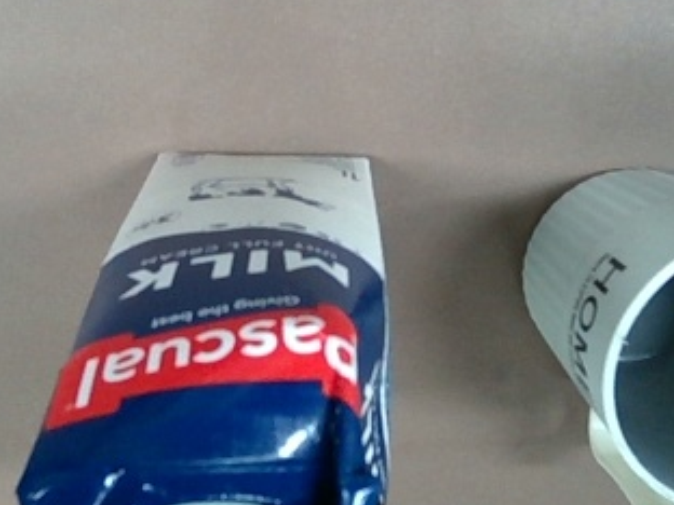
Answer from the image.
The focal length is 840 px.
The estimated distance from the point at <383, 355> to the milk seen at <225, 408> is 49 mm.
Seen from the camera, the point at <480, 152> lies at a depth of 302 mm.
The distance between the camera and the milk seen at <225, 408> comes out to 137 mm.
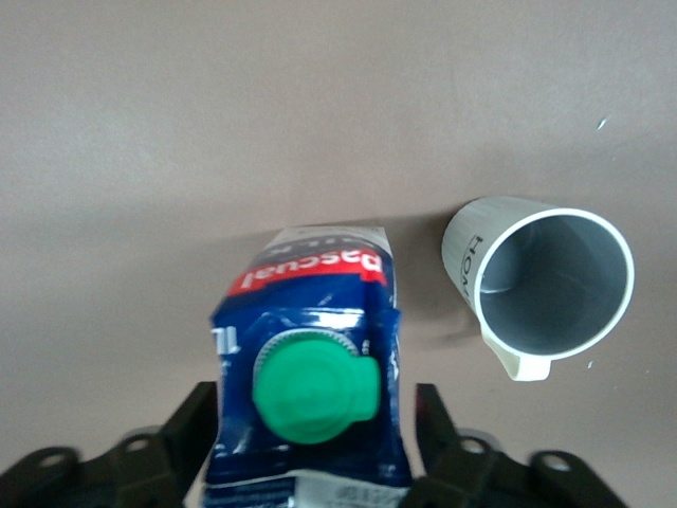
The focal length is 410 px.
The estimated distance from the point at <321, 339> to the point at <326, 135> is 202 mm.
Seen from the camera, the blue-and-white milk seen at <311, 366> lies at a depth of 114 mm.
The distance between the camera and the point at <302, 206> comes out to 298 mm.
